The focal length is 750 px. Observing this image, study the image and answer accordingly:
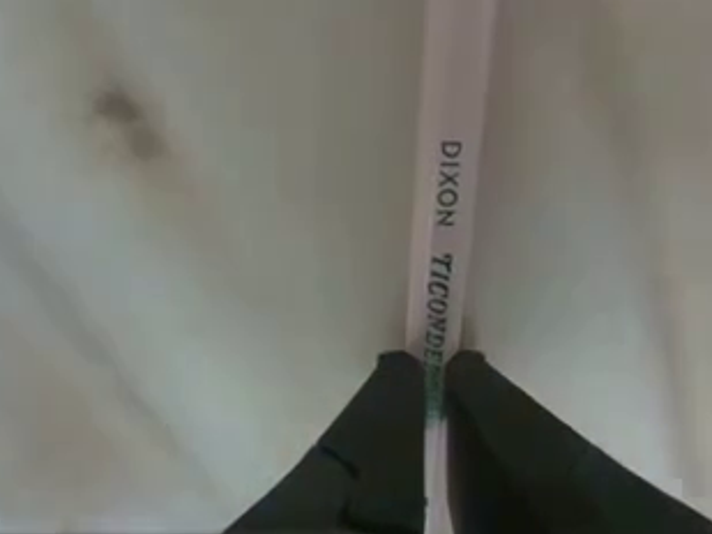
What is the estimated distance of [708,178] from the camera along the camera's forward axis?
0.082 m

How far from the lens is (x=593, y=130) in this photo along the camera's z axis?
3.13 inches

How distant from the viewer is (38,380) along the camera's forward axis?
0.105 meters

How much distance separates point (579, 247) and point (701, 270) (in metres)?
0.015

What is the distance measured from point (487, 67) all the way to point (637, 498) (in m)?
0.045

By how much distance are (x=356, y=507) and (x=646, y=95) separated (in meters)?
0.050

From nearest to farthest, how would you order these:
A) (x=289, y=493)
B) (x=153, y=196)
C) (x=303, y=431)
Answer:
(x=289, y=493) → (x=153, y=196) → (x=303, y=431)

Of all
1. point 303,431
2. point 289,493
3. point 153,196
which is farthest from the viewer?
point 303,431

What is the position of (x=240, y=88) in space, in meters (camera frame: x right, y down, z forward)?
(-0.012, -0.019, 0.078)

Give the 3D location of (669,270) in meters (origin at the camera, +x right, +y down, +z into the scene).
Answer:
(0.038, 0.000, 0.090)

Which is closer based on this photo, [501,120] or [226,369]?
[501,120]

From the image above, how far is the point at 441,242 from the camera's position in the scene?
91 millimetres

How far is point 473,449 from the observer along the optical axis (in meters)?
0.079

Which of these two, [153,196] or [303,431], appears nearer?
[153,196]

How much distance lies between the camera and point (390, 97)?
78mm

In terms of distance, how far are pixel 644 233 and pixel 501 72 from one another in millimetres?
26

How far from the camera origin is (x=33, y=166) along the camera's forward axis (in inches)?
3.33

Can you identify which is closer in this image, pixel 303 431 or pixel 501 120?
pixel 501 120

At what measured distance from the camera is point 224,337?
99 millimetres

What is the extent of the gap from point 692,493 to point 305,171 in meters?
0.078

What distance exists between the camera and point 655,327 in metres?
0.095

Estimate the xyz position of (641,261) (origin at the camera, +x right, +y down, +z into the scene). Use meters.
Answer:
(0.034, -0.001, 0.089)
